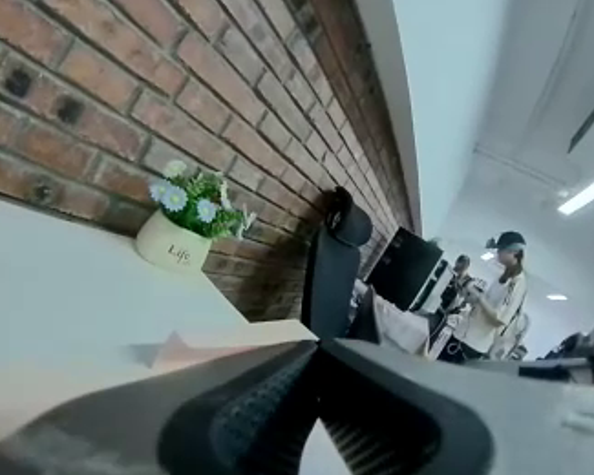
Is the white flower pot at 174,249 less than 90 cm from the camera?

yes

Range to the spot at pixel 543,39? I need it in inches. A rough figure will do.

It's about 51 in away.

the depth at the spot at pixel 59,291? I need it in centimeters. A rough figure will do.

About 25 cm from the camera.

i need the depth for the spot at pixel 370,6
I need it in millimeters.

That's 467 mm.

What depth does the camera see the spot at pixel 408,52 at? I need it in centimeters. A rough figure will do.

Maybe 56 cm.

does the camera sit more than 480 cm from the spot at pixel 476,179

no

